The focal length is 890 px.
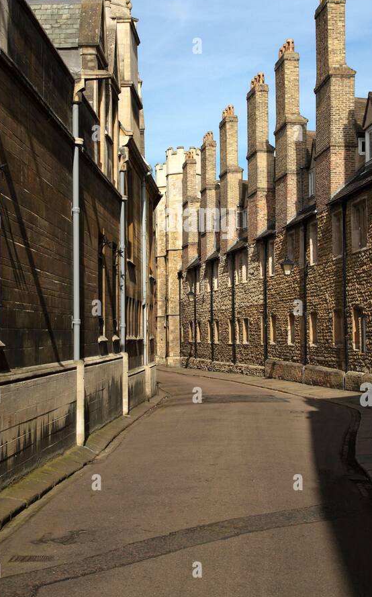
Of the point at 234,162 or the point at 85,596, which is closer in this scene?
the point at 85,596

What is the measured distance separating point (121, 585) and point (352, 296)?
80.0 feet

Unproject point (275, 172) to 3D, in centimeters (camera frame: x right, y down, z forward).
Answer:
(427, -602, 4197)

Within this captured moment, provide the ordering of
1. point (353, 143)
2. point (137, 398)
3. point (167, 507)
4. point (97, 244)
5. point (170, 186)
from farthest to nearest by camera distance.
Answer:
point (170, 186) → point (353, 143) → point (137, 398) → point (97, 244) → point (167, 507)

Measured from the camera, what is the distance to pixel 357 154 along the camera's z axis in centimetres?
3284

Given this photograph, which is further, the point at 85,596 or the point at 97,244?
the point at 97,244

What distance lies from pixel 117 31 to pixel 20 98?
1824cm

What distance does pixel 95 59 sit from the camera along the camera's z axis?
19.7 meters

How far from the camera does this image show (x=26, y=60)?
12.4 metres

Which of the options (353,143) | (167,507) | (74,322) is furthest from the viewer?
(353,143)

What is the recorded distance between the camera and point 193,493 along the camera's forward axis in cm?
1056

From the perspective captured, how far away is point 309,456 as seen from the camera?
1410cm

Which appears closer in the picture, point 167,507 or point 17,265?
point 167,507

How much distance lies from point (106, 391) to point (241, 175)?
3642cm

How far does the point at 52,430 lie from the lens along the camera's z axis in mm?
12782

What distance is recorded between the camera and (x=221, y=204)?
180 ft

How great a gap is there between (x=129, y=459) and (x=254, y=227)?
3323 cm

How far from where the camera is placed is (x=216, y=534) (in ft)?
27.4

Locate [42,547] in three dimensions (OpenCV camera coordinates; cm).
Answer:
(-127, 220, 798)

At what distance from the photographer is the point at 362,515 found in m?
9.40

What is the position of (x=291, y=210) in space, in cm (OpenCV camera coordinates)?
(473, -396, 3966)

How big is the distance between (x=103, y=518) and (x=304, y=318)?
2789cm

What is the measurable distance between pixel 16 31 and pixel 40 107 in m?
1.42
